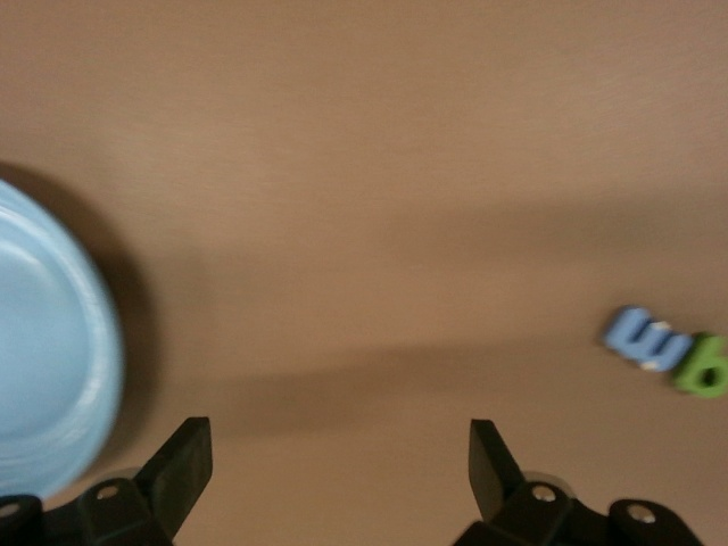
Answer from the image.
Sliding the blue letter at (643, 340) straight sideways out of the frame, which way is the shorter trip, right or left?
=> Right
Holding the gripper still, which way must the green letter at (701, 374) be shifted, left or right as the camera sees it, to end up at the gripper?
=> Left
